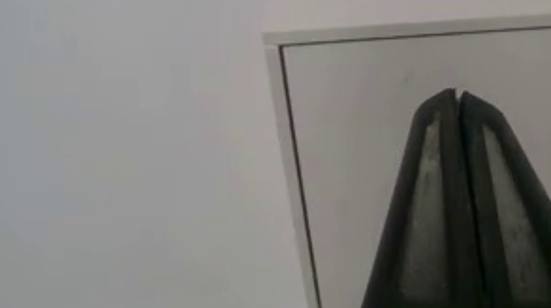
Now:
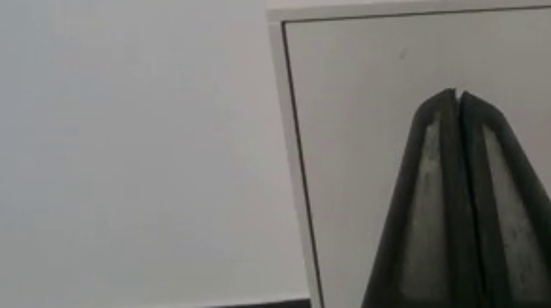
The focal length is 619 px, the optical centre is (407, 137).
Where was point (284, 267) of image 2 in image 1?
[282, 285]
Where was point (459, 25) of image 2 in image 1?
[467, 46]
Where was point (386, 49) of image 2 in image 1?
[390, 72]
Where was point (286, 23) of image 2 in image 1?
[284, 47]
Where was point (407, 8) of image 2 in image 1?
[412, 29]
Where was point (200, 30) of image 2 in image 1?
[194, 45]
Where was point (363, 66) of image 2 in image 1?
[366, 90]
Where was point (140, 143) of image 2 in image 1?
[133, 161]
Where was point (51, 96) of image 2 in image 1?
[40, 114]
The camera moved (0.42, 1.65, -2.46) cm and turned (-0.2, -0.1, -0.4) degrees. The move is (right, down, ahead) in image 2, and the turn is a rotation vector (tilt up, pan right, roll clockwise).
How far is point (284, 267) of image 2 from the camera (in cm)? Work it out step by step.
In image 1: (282, 285)
Lens distortion: small
Corrected for the turn = (282, 285) rotated by (0.2, 0.1, 0.4) degrees = (282, 282)
Disparity in y = 282 - 267 = 15 px
Pixels from centre = 282 - 137 = 145 px
Depth = (focal length * move down - pixels from centre * move ahead) / disparity = (619 * 1.65 - 145 * (-2.46)) / 15 = (1021.35 - (-356.7)) / 15 = 1378.05 / 15 = 91.9 cm
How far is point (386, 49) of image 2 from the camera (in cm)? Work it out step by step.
In image 1: (390, 72)
Lens distortion: small
Corrected for the turn = (390, 72) rotated by (0.2, 0.1, 0.4) degrees = (392, 70)
Disparity in y = 70 - 49 = 21 px
Pixels from centre = 70 - 137 = -67 px
Depth = (focal length * move down - pixels from centre * move ahead) / disparity = (619 * 1.65 - (-67) * (-2.46)) / 21 = (1021.35 - 164.82) / 21 = 856.53 / 21 = 40.8 cm
